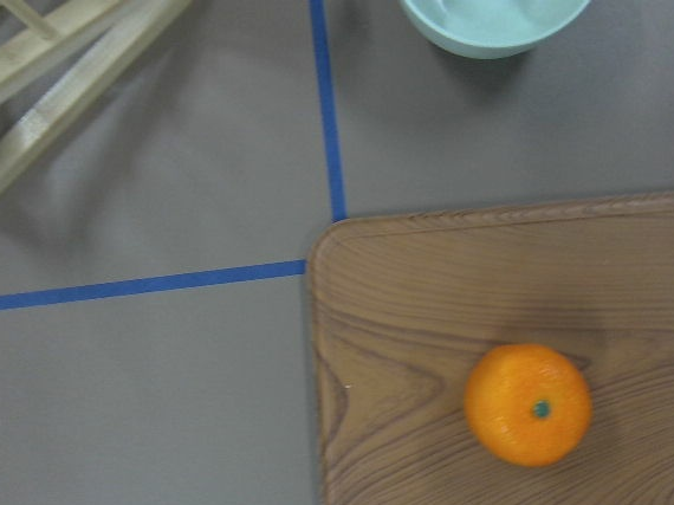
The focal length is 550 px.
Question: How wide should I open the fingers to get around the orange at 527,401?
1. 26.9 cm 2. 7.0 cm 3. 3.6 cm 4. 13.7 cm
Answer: 2. 7.0 cm

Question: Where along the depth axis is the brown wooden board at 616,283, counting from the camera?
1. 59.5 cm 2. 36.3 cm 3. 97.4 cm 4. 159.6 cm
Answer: 2. 36.3 cm

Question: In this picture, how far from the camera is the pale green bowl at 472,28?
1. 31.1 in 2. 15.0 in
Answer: 2. 15.0 in

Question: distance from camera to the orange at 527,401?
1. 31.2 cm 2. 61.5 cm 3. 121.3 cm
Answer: 1. 31.2 cm

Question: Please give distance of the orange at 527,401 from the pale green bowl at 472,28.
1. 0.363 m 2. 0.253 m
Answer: 2. 0.253 m

